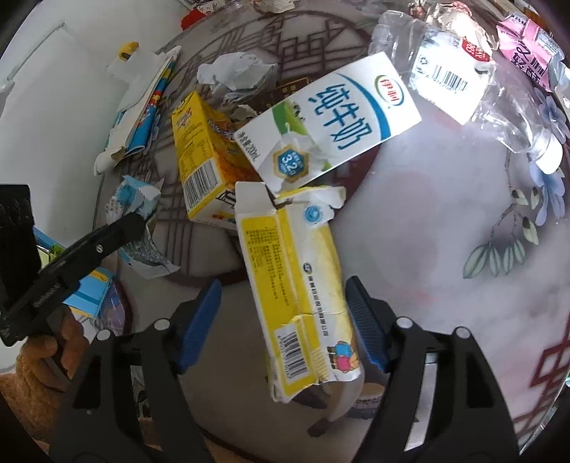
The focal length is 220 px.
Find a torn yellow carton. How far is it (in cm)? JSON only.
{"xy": [288, 246], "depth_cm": 11.9}
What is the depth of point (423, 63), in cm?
8.9
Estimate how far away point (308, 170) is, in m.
0.128
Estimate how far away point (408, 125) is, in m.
0.109
